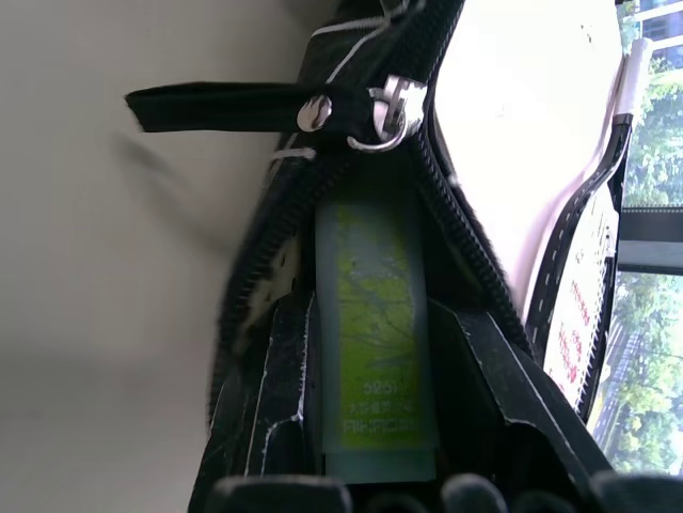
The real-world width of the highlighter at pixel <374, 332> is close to 0.8 in.
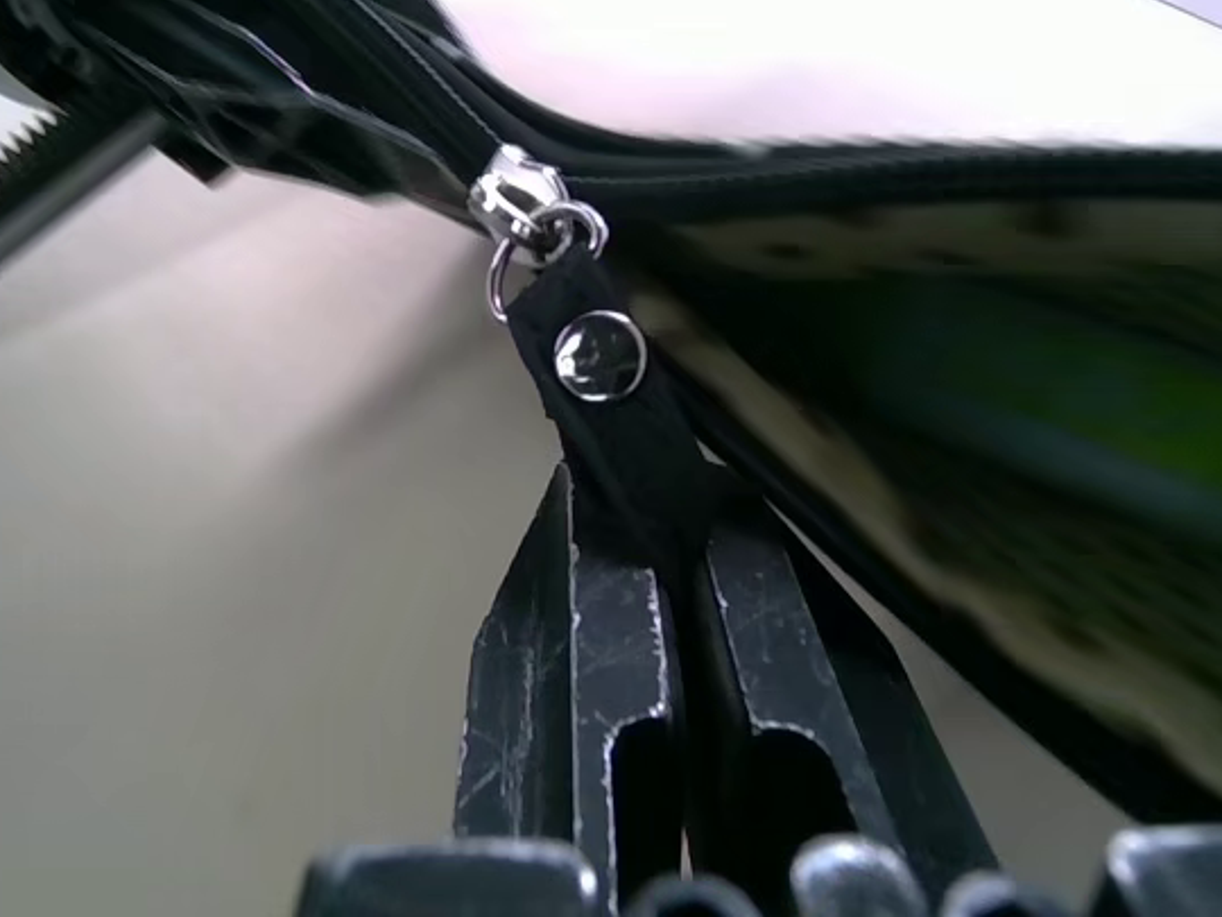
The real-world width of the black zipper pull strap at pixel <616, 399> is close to 0.4 in.
